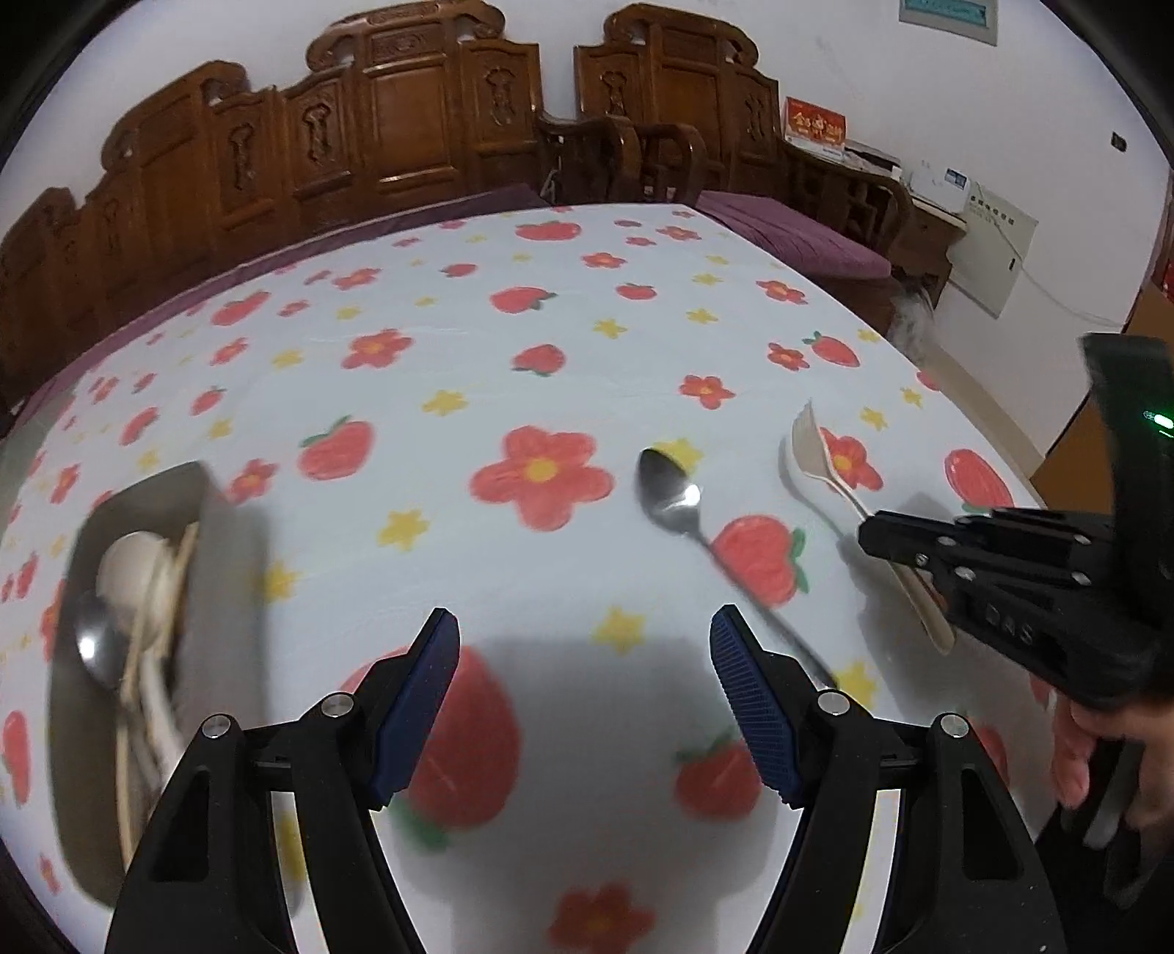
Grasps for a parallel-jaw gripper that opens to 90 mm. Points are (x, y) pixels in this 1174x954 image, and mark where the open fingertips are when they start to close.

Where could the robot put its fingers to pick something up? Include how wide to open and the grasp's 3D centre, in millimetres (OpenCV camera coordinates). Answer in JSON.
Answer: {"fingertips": [[624, 514], [691, 472]], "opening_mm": 46, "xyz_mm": [36, -3, 219]}

